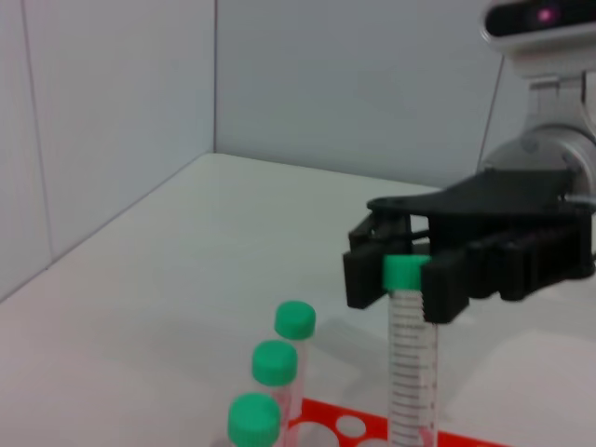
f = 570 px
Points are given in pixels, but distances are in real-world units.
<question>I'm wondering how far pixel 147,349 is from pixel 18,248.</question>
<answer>14.5 centimetres.</answer>
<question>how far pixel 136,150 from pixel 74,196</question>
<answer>11.1 centimetres.</answer>
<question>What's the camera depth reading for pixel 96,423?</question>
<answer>36.5 centimetres.</answer>
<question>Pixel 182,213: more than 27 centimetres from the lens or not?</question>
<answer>Yes.</answer>
